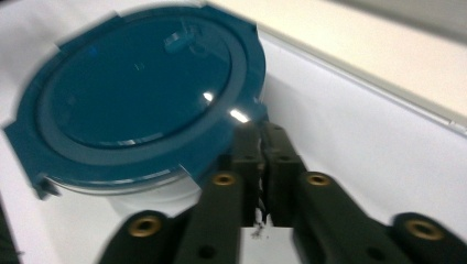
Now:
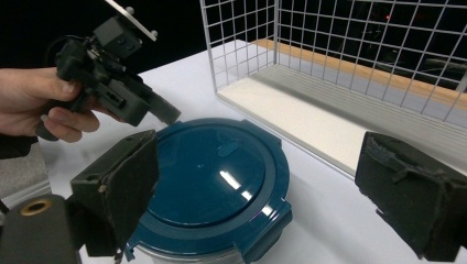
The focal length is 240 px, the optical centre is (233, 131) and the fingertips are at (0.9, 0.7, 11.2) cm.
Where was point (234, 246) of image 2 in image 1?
[182, 169]
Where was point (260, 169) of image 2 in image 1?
[225, 64]
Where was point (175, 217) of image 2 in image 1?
[100, 136]
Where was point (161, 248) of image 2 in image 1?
[79, 178]
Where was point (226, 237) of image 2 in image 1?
[172, 157]
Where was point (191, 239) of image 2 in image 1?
[122, 163]
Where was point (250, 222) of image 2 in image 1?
[208, 134]
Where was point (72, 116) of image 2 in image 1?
out of view
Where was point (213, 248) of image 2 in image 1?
[153, 172]
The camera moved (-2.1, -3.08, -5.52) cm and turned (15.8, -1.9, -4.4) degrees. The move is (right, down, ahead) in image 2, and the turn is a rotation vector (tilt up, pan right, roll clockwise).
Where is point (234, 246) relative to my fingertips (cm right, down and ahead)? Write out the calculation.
Same point in image 1: (182, 169)
Lens distortion: small
With the camera's turn undone = (182, 169) rotated by (-15.8, 1.9, 4.4) degrees = (181, 237)
Disparity in x = 181 - 234 = -53 px
Pixels from centre = 181 - 233 = -52 px
Depth = (focal length * move right - pixels from centre * move ahead) / disparity = (240 * (-2.1) - (-52) * (-5.52)) / (-53) = (-504 - 287.04) / (-53) = -791.04 / (-53) = 14.9 cm
Right of the camera = (x - centre x) * depth / focal length = (234 - 233) * 14.9 / 240 = 0.1 cm
Down from the camera = (y - centre y) * depth / focal length = (246 - 131) * 14.9 / 240 = 7.1 cm
Offset = (right, down, depth) - fingertips = (0.1, 7.1, 14.9) - (0.9, 0.7, 11.2) = (-0.8, 6.4, 3.7) cm
Is that point where the fingertips would close? no
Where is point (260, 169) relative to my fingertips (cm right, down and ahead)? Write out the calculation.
Same point in image 1: (225, 64)
Lens distortion: small
With the camera's turn undone = (225, 64) rotated by (-15.8, 1.9, 4.4) degrees = (236, 132)
Disparity in y = 132 - 169 = -37 px
Pixels from centre = 132 - 131 = 1 px
Depth = (focal length * move down - pixels from centre * move ahead) / disparity = (240 * (-3.08) - 1 * (-5.52)) / (-37) = (-739.2 - (-5.52)) / (-37) = -733.68 / (-37) = 19.8 cm
Right of the camera = (x - centre x) * depth / focal length = (260 - 233) * 19.8 / 240 = 2.2 cm
Down from the camera = (y - centre y) * depth / focal length = (169 - 131) * 19.8 / 240 = 3.1 cm
Offset = (right, down, depth) - fingertips = (2.2, 3.1, 19.8) - (0.9, 0.7, 11.2) = (1.3, 2.4, 8.6) cm
Is that point where the fingertips would close? no
